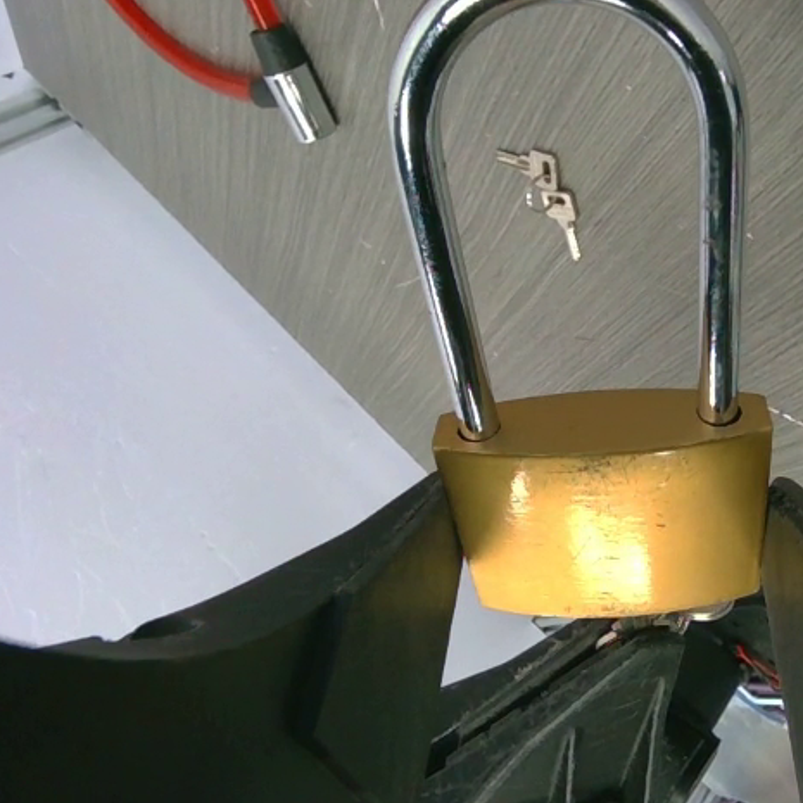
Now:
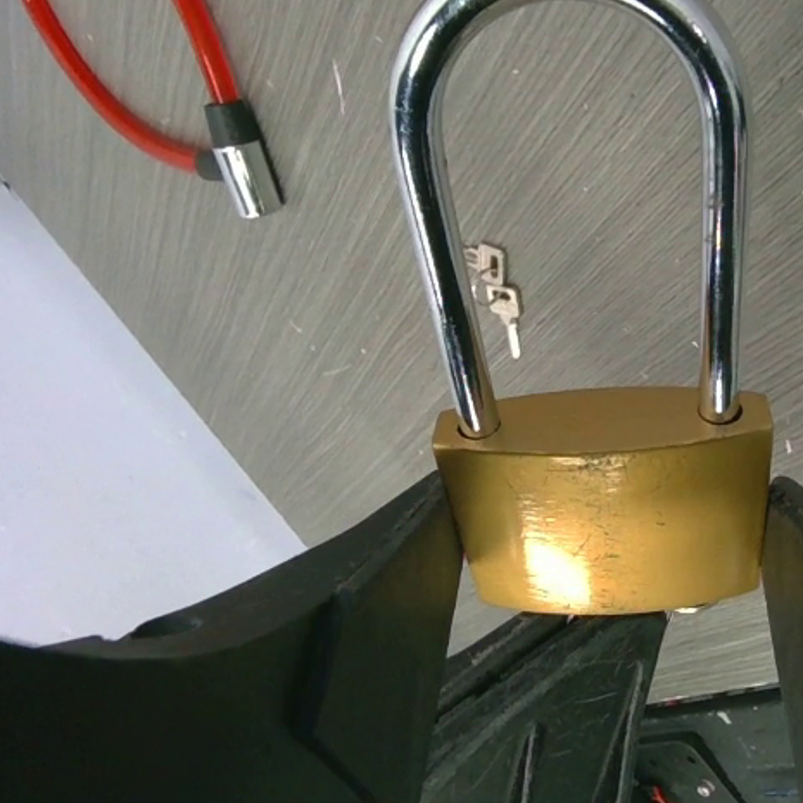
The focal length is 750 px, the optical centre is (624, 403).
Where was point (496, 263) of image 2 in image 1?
[548, 168]
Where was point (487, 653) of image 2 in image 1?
moved
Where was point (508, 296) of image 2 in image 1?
[563, 200]
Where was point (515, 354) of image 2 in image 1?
[575, 256]
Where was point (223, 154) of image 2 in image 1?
[274, 81]
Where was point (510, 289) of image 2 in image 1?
[564, 193]
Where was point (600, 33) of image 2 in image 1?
out of view
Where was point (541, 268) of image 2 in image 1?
[592, 170]
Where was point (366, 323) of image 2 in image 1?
hidden
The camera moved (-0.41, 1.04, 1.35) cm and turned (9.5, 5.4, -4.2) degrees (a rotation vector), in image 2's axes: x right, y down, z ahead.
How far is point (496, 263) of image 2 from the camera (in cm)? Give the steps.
Match in image 1: (548, 168)
Lens distortion: small
With the camera's turn undone = (548, 168) rotated by (-9.5, -5.4, 4.2) degrees = (492, 290)
Shift in y = 290 - 263 = 27 px
Pixels from centre = 290 - 403 = -113 px
Depth = (focal length * move down - pixels from centre * move ahead) / shift = (750 * 1.04 - (-113) * 1.35) / 27 = (780 - (-152.55)) / 27 = 932.55 / 27 = 34.5 cm
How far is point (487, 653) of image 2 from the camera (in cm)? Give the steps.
Match in image 1: it moved, so can't triangulate
Depth by eye: about 16.3 cm
